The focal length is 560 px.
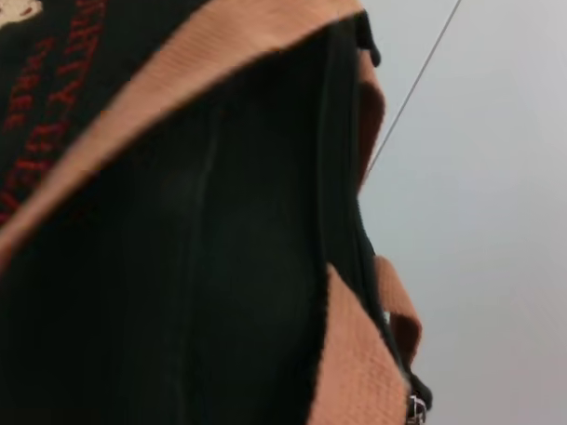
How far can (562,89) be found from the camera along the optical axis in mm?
524

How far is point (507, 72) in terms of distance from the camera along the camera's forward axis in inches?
22.05

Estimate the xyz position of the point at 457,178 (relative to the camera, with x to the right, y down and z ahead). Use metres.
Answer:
(0.173, -0.034, 0.561)

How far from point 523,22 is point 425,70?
10.3 cm

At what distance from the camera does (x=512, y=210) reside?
52.2cm

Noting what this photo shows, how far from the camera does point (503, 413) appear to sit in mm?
499

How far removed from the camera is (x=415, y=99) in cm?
61.1

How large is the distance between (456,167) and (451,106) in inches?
2.69

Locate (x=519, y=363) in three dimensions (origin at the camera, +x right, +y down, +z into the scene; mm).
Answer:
(208, 133, 501)

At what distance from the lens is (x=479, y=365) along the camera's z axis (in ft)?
1.706

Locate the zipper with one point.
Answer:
(349, 225)

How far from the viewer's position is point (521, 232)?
1.684ft

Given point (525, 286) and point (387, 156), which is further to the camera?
point (387, 156)

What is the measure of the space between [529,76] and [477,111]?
55 mm

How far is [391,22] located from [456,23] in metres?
0.079

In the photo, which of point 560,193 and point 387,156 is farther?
point 387,156

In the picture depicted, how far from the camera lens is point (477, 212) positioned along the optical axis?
1.774ft
